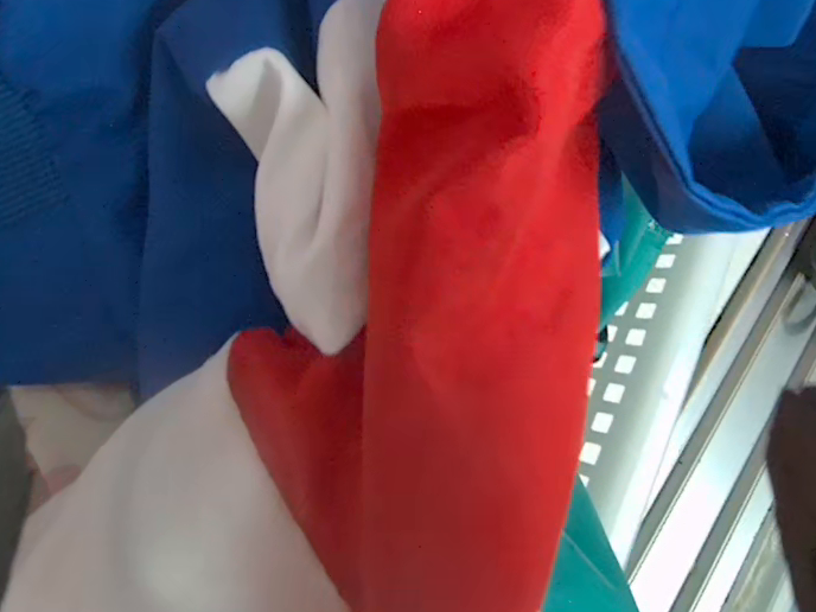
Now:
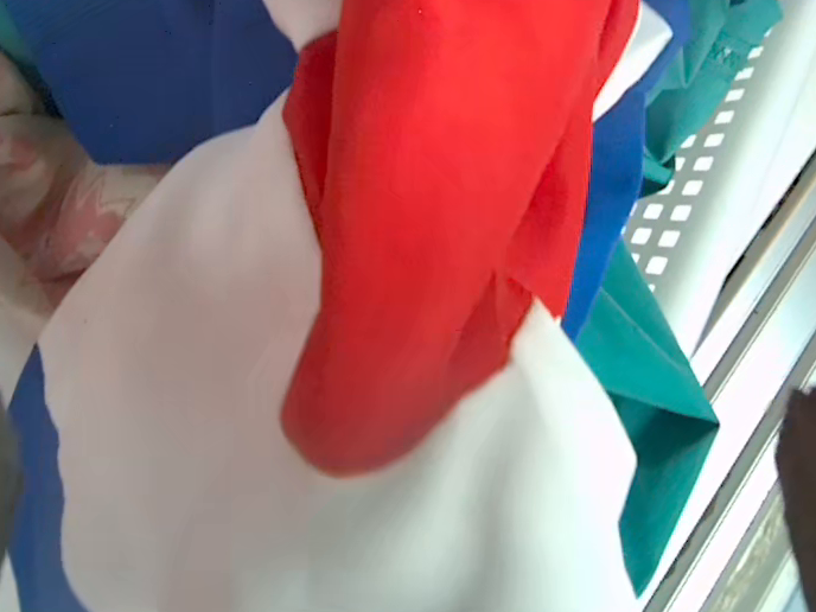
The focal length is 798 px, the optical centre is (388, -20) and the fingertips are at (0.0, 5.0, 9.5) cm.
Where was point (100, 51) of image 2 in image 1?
[6, 265]
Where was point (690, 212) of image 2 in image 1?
[624, 394]
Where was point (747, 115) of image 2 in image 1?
[679, 288]
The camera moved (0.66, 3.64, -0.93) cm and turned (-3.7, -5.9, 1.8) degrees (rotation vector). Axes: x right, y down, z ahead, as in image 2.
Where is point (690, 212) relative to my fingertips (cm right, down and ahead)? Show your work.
Match in image 1: (624, 394)
Lens distortion: small, but non-square pixels can throw off triangulation
Depth by eye ≈ 28.0 cm
Right of the camera ≈ 10.6 cm
Down from the camera ≈ 7.7 cm
From the fingertips = (right, down, depth) - fingertips = (10.6, 7.7, 28.0) - (0.0, 5.0, 9.5) = (10.6, 2.7, 18.5) cm
Between the fingers? no
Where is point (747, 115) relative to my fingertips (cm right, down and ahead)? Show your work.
Match in image 1: (679, 288)
Lens distortion: small, but non-square pixels can throw off triangulation
Depth by eye ≈ 29.5 cm
Right of the camera ≈ 13.3 cm
Down from the camera ≈ 4.7 cm
From the fingertips = (right, down, depth) - fingertips = (13.3, 4.7, 29.5) - (0.0, 5.0, 9.5) = (13.3, -0.3, 20.0) cm
Between the fingers? no
